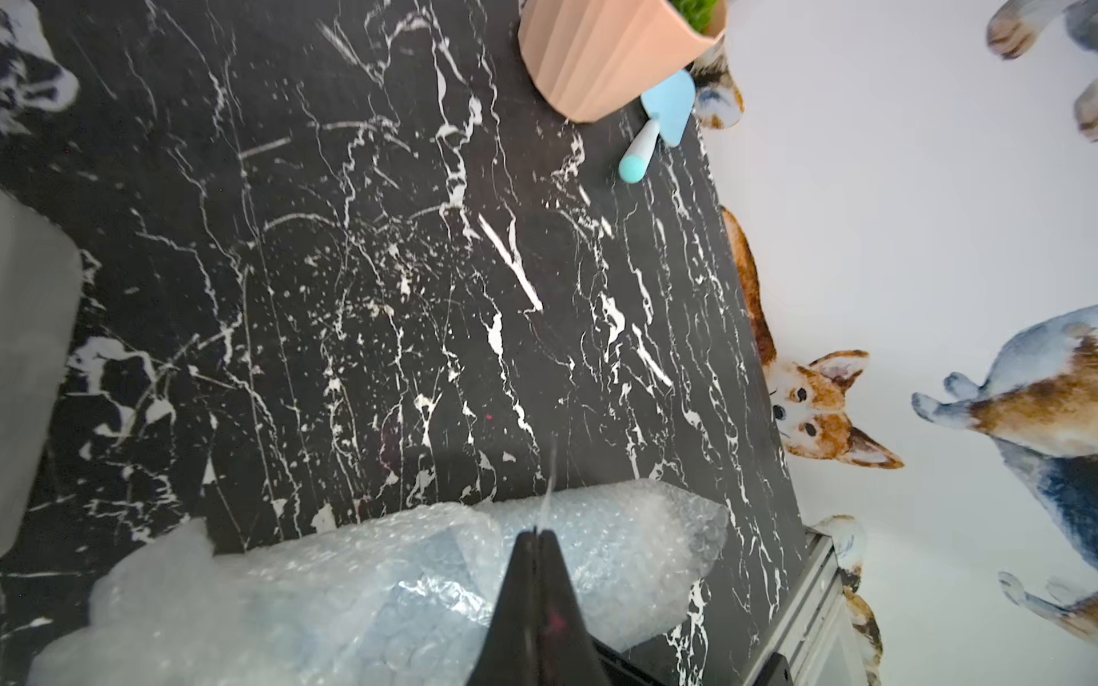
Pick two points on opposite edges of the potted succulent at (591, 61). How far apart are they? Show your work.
Real size ≈ 13.3 cm
Endpoints: (523, 61), (691, 61)
Size in the image = 691 - 523 = 168 px
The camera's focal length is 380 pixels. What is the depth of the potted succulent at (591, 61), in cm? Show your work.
Distance = focal length · real size / size in the image = 380 · 13.3 / 168 = 30.1 cm
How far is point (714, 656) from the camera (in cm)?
35.8
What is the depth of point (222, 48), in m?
0.201
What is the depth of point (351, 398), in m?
0.211
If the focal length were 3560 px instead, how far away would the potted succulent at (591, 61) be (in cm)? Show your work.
Distance = focal length · real size / size in the image = 3560 · 13.3 / 168 = 281.8 cm
